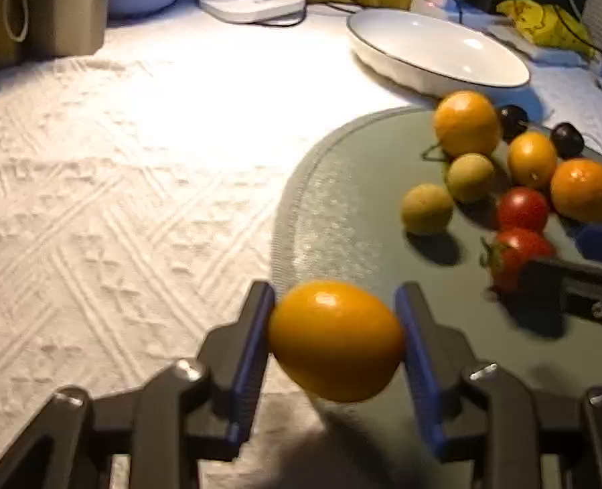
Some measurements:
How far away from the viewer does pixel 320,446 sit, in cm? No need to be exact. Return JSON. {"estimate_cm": 12}
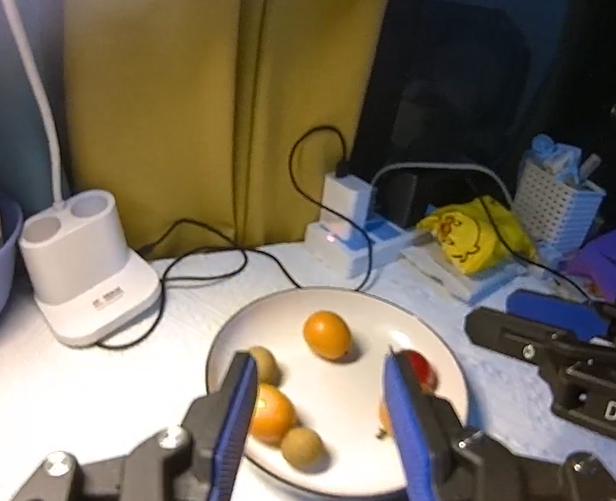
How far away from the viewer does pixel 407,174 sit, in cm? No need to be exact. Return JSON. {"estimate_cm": 41}
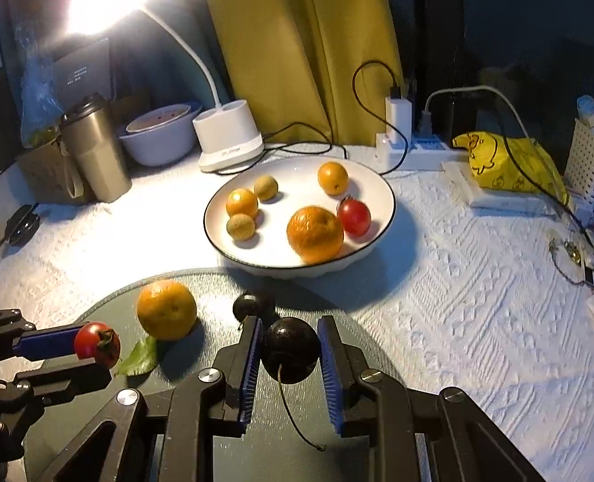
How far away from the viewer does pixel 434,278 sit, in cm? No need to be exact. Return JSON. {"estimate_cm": 20}
